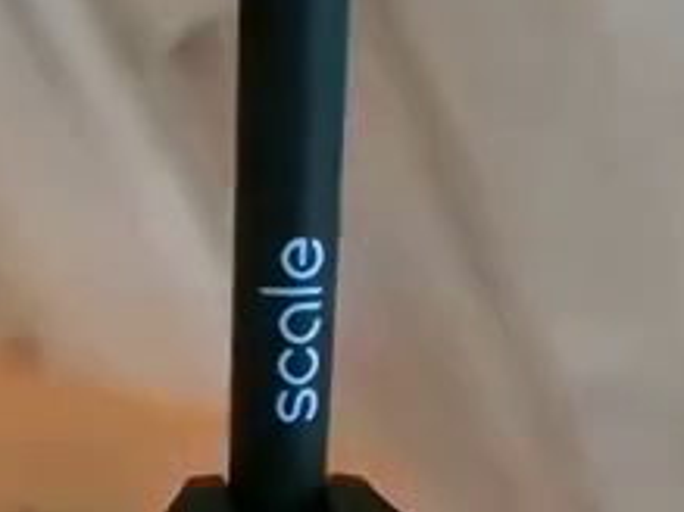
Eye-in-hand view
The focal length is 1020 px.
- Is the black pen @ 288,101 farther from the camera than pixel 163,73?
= nope
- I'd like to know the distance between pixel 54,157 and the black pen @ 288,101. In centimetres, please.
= 12.5
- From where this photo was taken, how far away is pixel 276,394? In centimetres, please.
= 9.3
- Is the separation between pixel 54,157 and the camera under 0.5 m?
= yep
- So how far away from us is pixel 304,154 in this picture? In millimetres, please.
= 89
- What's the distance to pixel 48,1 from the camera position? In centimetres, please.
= 19.1
